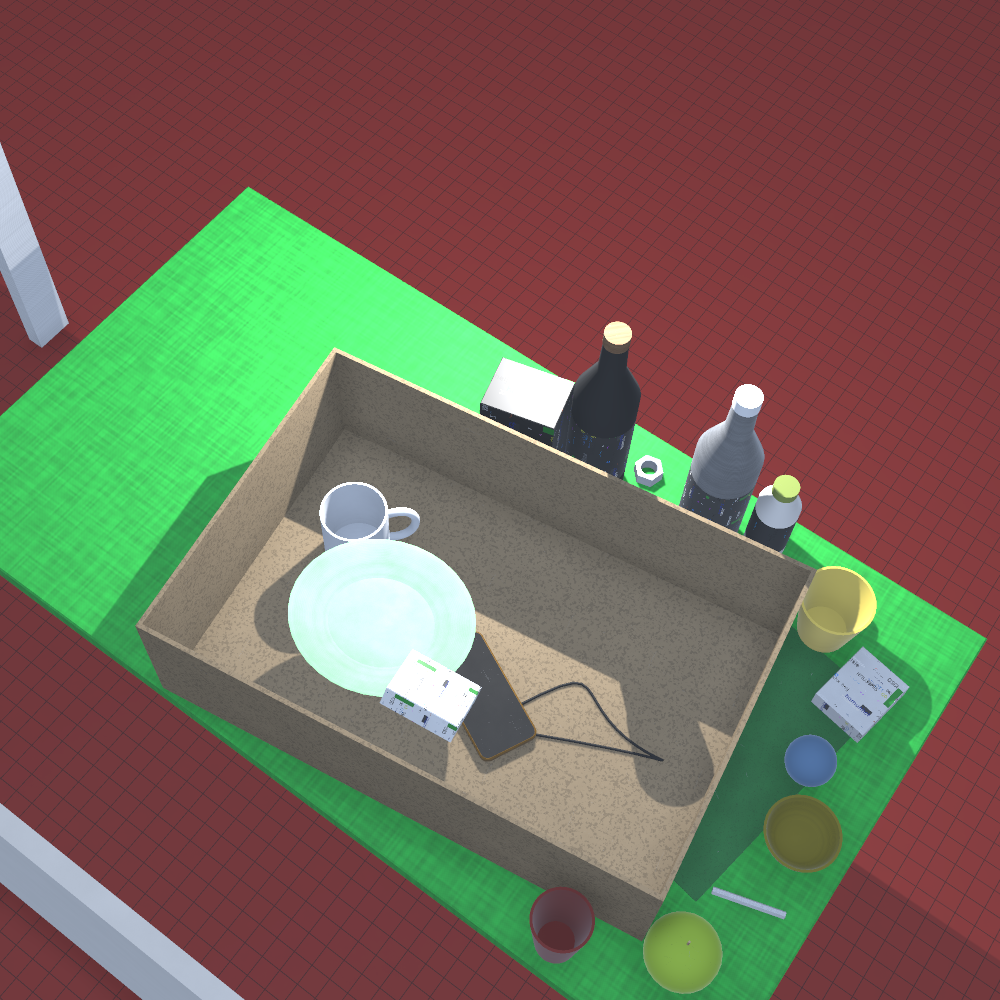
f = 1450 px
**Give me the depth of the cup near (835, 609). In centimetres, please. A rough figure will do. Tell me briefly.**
In this image, the depth of the cup near (835, 609) is roughly 171 cm.

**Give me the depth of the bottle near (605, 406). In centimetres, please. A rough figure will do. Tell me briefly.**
In this image, the depth of the bottle near (605, 406) is roughly 160 cm.

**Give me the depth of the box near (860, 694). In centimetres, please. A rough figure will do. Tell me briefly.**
In this image, the depth of the box near (860, 694) is roughly 164 cm.

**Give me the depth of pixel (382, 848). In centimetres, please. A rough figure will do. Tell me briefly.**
In this image, the depth of pixel (382, 848) is roughly 156 cm.

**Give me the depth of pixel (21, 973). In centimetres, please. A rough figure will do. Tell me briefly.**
In this image, the depth of pixel (21, 973) is roughly 218 cm.

